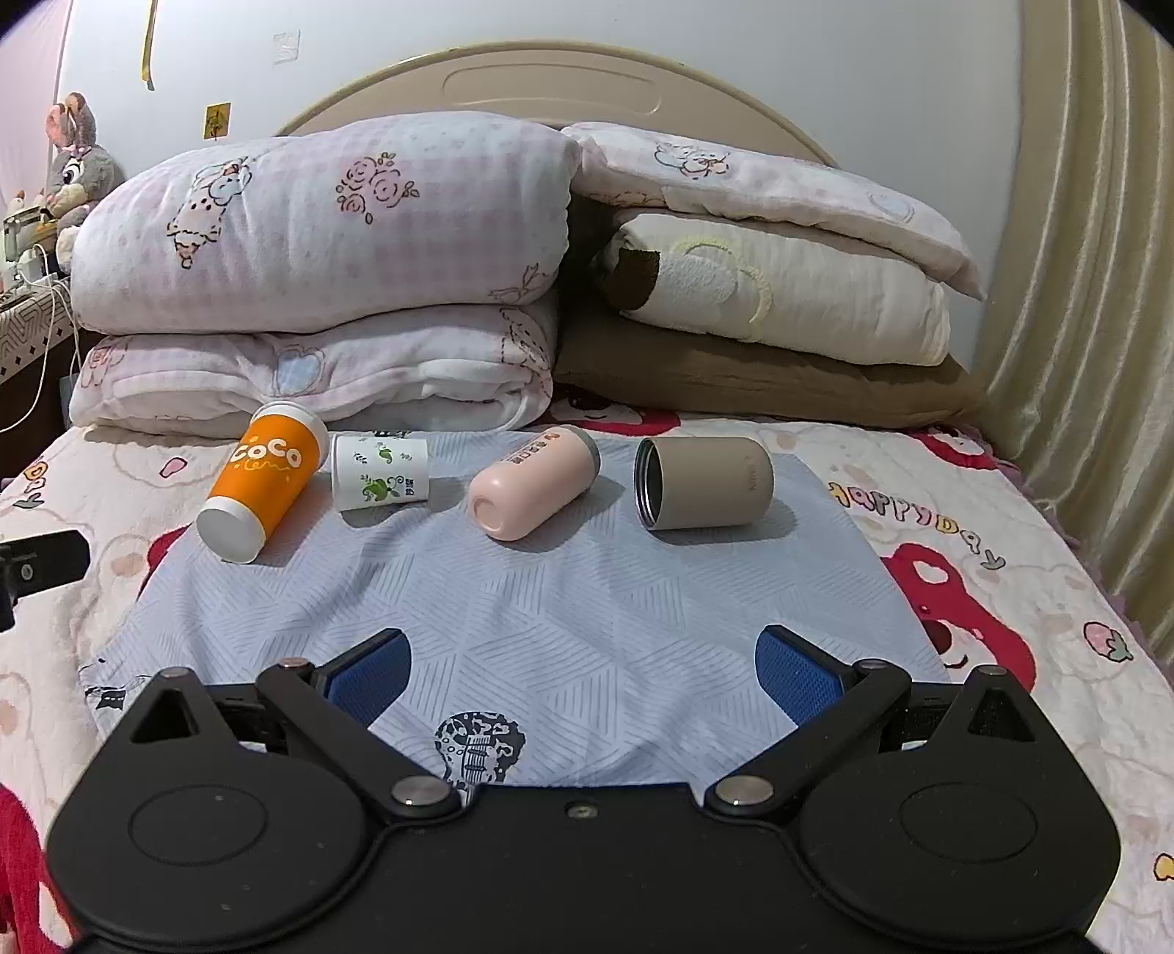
(1) From the camera's view, which side of the beige tumbler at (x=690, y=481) should I push, left or right, to slide it toward the white paper cup at (x=373, y=472)?
Solution: right
(2) Which way would a fan aimed from the beige tumbler at the white paper cup at (x=373, y=472) push the air, right or left as seen by the camera?
Solution: left
(3) Poking the orange cup at (x=283, y=445) so it moves away from the image's vertical centre line: left or right side?
Solution: right
